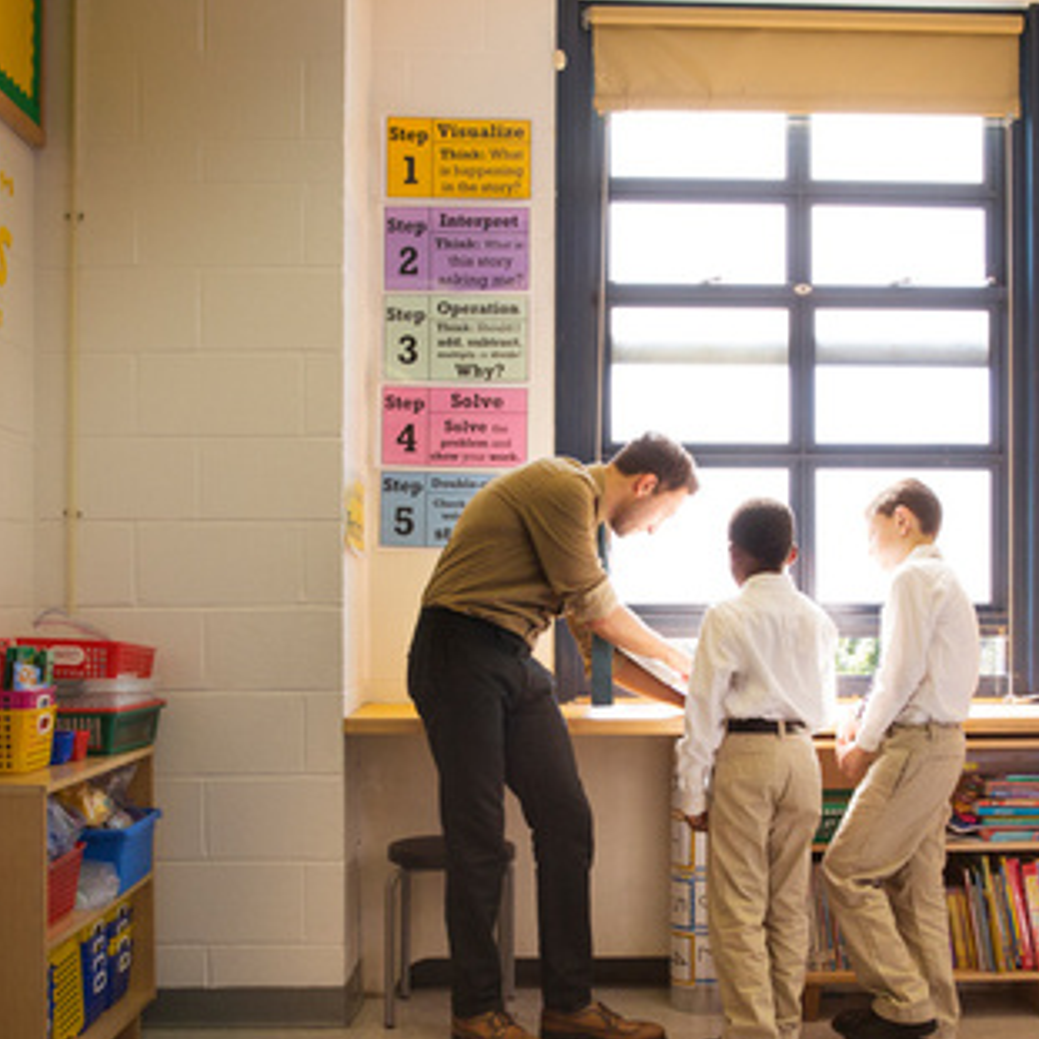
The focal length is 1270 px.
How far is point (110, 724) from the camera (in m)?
3.162
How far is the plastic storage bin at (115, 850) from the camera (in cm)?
311.3
